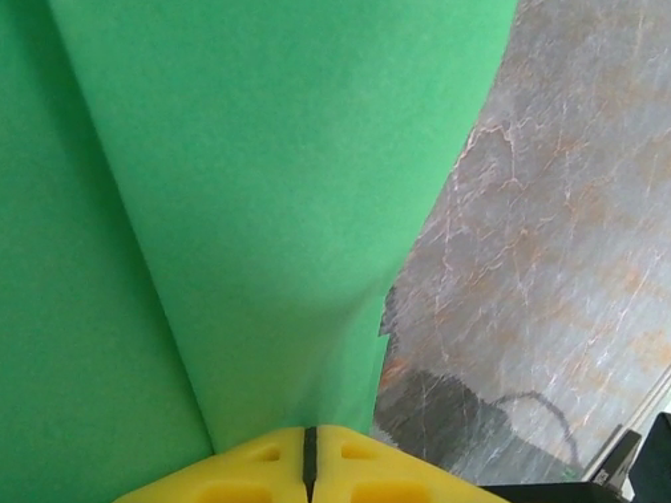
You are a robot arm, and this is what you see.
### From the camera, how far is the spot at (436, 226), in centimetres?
Looks like 10.4 centimetres.

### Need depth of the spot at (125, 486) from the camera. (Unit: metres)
The depth is 0.067 metres.

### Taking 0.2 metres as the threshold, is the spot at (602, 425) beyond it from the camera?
Yes

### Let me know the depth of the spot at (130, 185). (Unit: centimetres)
Maybe 5.4 centimetres.

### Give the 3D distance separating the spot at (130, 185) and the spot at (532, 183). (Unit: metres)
Close to 0.105 metres.

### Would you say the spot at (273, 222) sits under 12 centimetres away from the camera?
Yes

